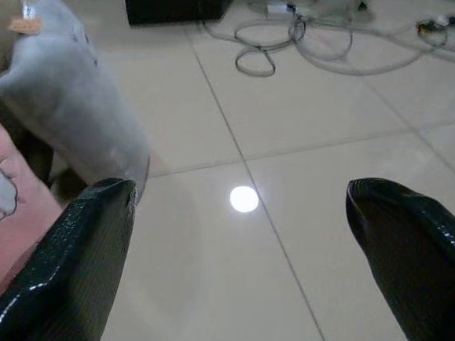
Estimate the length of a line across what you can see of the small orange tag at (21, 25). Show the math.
Physical size ≈ 4.5 cm
Opposite edges: (9, 25), (40, 25)
Apparent size = 40 - 9 = 31 px
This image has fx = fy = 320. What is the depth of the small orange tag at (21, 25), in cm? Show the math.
Distance from the camera = focal length · physical size / apparent size = 320 · 4.5 / 31 = 46.5 cm
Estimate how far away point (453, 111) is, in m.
1.001
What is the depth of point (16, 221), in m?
0.411
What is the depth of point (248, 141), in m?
0.869
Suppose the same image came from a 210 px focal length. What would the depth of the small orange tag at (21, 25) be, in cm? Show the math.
Distance from the camera = focal length · physical size / apparent size = 210 · 4.5 / 31 = 30.5 cm
